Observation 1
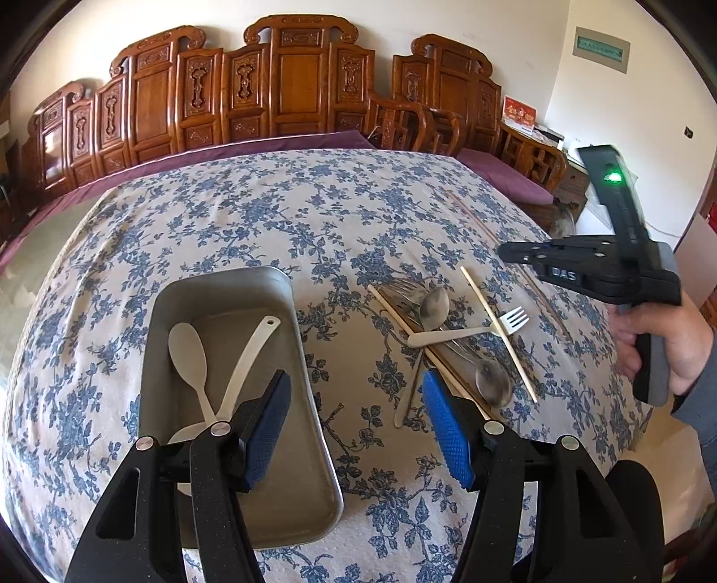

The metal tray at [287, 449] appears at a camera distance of 18.0 centimeters.
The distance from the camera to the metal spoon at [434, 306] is 27.0 centimeters.
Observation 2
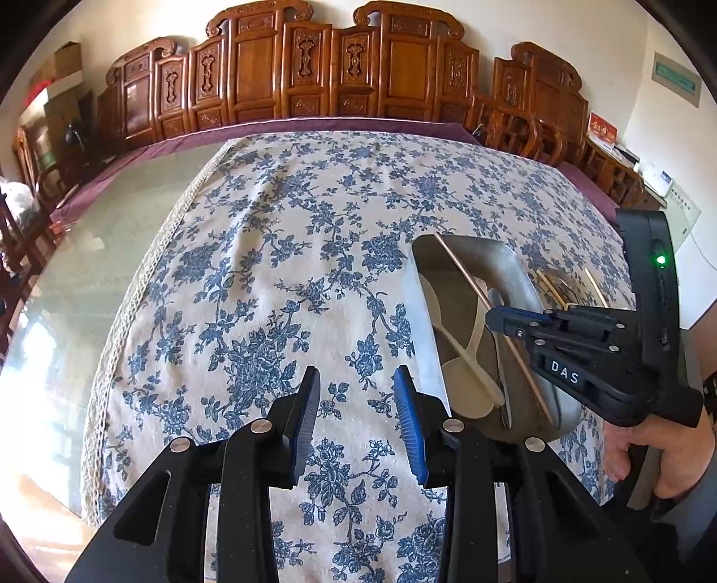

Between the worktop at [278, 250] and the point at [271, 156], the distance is 30.0 centimeters.
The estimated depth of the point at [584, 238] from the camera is 40.5 centimeters.
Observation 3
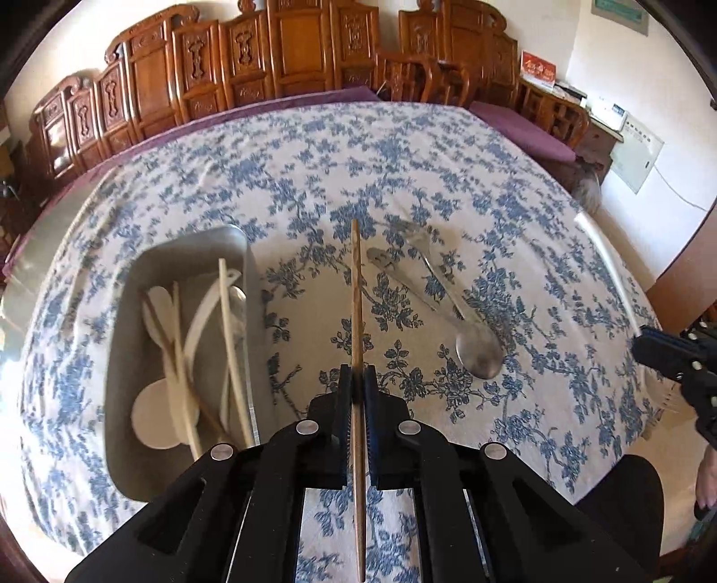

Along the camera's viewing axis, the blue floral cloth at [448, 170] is 36.6 centimeters out.
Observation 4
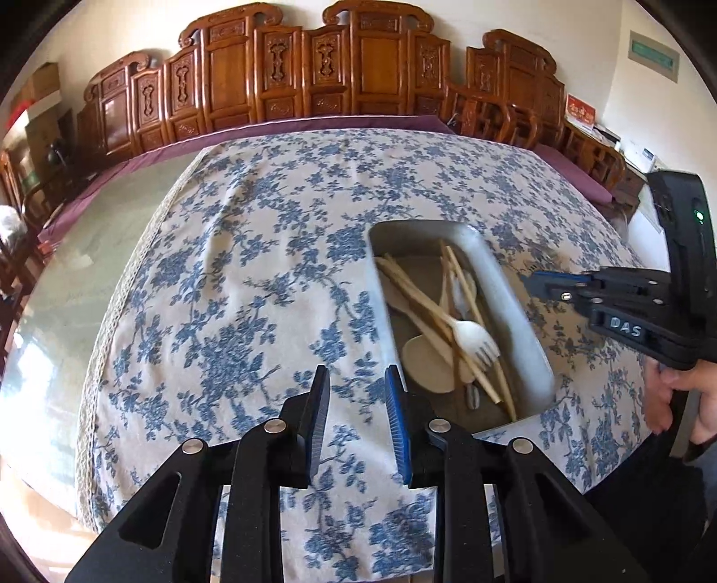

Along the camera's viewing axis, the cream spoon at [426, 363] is 20.8 centimeters out.
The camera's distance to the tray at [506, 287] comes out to 22.6 centimeters.
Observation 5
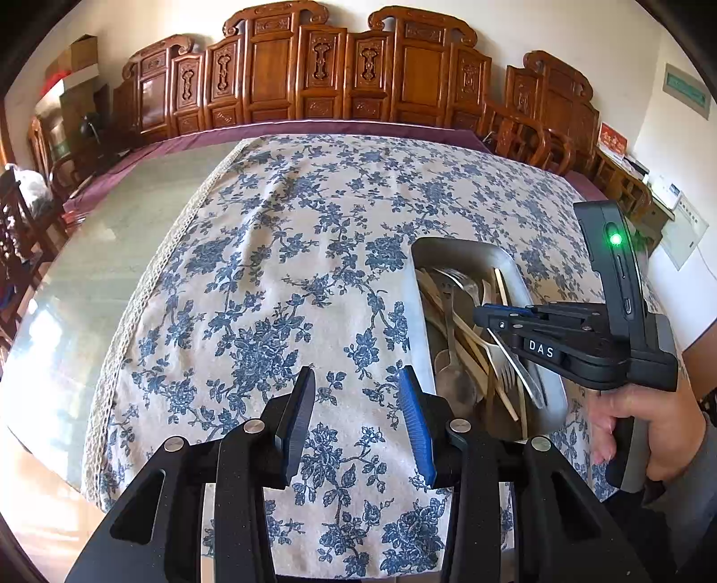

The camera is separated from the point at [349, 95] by 100.3 centimeters.
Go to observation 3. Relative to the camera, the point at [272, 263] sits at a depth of 25.5 centimeters.
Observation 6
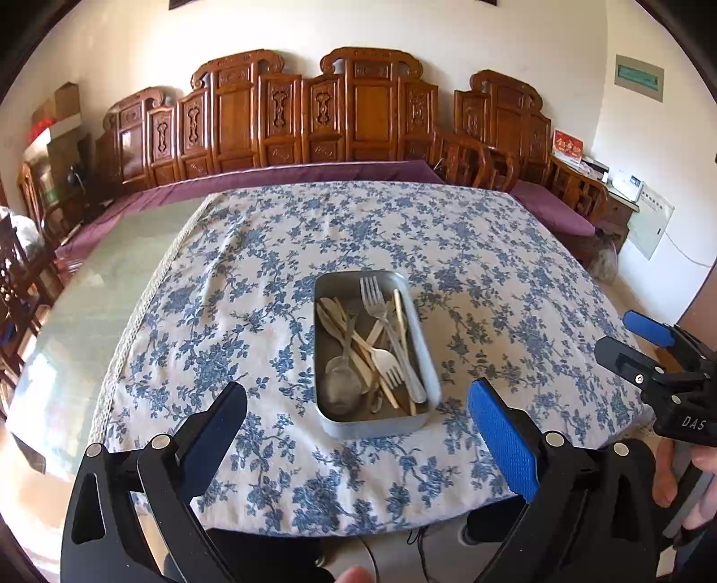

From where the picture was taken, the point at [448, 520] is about 21.2 centimeters away.
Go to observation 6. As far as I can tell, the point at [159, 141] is 104.8 centimeters from the camera.
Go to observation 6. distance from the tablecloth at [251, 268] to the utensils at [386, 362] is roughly 29.9 centimeters
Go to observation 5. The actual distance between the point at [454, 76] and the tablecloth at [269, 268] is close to 133.0 centimeters.
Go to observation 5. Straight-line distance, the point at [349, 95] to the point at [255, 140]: 73.4 centimeters.
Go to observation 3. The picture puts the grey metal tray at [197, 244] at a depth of 21.2 centimeters.
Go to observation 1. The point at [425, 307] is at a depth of 27.2 centimeters.
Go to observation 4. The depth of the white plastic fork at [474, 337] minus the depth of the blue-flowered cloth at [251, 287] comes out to -6.9 centimeters.
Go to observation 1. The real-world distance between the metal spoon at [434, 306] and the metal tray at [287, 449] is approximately 18.9 centimeters.
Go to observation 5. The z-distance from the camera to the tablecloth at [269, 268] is 30.9 centimeters.
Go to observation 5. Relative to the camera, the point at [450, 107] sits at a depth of 102.2 centimeters.
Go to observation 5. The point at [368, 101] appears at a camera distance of 102.3 centimeters.
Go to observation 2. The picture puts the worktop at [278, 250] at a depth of 31.4 centimeters.
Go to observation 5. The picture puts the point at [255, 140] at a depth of 57.0 centimeters.
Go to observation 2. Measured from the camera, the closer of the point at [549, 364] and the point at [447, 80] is the point at [549, 364].
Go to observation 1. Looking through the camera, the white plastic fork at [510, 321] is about 28.2 centimeters away.
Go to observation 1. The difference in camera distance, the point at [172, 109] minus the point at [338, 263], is 46.3 centimeters.
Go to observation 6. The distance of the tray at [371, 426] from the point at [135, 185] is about 182.7 centimeters.
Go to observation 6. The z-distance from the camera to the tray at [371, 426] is 23.8 centimeters.
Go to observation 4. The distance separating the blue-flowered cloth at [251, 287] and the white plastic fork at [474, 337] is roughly 22.5 centimeters.
